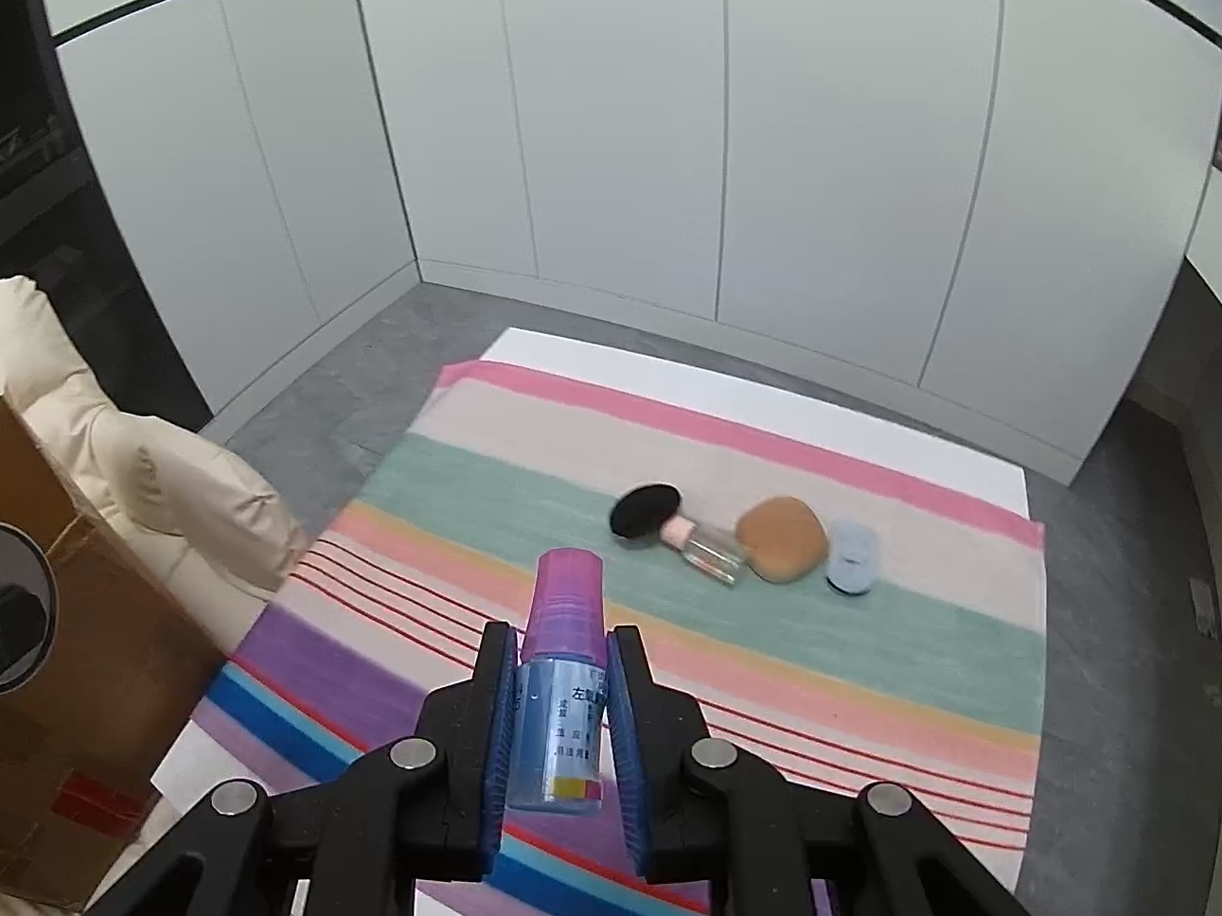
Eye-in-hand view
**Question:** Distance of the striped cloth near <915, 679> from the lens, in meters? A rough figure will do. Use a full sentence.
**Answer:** The striped cloth near <915, 679> has a depth from the camera of 0.31m.

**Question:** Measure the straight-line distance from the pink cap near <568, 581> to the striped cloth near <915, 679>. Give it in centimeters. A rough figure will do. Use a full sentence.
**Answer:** The real-world distance between the pink cap near <568, 581> and the striped cloth near <915, 679> is approximately 32cm.

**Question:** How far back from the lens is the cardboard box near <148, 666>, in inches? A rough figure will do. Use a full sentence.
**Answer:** The depth of the cardboard box near <148, 666> is 12in.

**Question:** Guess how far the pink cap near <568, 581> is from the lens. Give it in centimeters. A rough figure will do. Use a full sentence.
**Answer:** Along the camera's viewing axis, the pink cap near <568, 581> is 12cm out.

